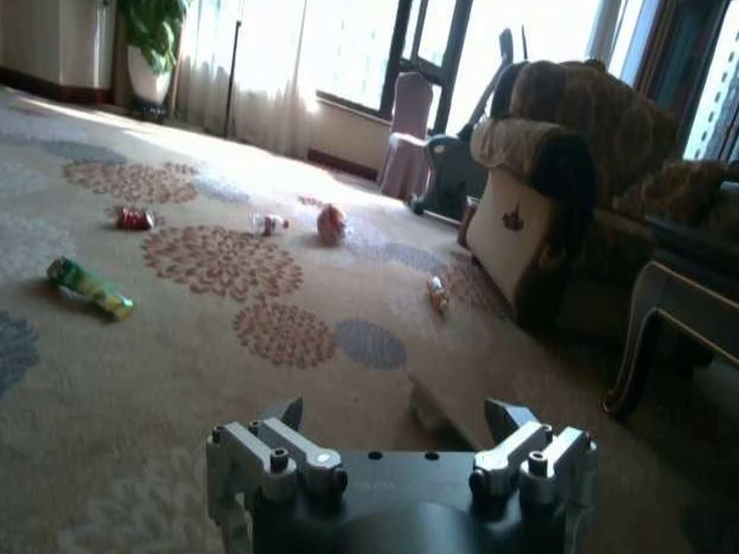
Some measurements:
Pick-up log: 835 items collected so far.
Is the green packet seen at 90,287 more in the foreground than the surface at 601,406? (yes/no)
yes
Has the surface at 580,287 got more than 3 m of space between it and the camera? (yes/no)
no
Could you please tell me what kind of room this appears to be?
A carpeted living room
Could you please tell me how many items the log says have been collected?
835 items
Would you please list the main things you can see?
I can see a green tube-shaped container, a red can, a small bottle, a round reddish object, a small orange item, an armchair, a covered chair, a potted plant, curtains and part of a dark table.
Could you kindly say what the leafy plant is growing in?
The leafy plant is in a white pot.
